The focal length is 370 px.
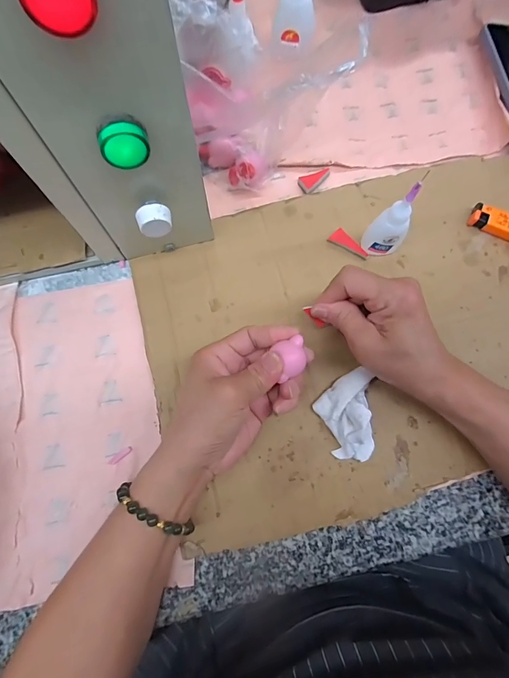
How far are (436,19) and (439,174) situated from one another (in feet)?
0.702

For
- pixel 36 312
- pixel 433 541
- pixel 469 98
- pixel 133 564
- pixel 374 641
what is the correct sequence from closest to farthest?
pixel 133 564, pixel 374 641, pixel 433 541, pixel 36 312, pixel 469 98

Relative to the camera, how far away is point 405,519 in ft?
0.972

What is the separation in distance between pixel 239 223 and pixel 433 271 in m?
0.193

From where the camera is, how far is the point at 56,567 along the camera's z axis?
285mm

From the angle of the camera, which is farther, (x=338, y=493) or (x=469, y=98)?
(x=469, y=98)

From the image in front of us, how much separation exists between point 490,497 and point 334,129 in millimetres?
383

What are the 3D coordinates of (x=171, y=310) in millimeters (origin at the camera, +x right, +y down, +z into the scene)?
(-75, -26, 332)

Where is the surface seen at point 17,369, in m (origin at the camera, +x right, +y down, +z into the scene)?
(-0.211, 0.027, 0.325)

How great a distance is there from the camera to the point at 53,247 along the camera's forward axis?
335mm

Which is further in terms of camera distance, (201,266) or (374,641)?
(201,266)

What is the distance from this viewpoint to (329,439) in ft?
1.007

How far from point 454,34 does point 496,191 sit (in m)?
0.208

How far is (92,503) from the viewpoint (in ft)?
0.967

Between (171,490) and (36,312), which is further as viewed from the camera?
(36,312)

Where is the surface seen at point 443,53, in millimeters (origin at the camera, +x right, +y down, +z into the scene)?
(216, -327, 418)

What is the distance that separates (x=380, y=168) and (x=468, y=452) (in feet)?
0.938

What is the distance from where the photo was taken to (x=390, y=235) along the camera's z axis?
0.314 metres

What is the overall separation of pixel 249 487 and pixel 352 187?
303 millimetres

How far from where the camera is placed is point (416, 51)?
1.374ft

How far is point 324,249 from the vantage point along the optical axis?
1.149 ft

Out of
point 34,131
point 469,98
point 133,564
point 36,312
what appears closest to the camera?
point 34,131

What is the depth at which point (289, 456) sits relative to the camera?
30.5 centimetres
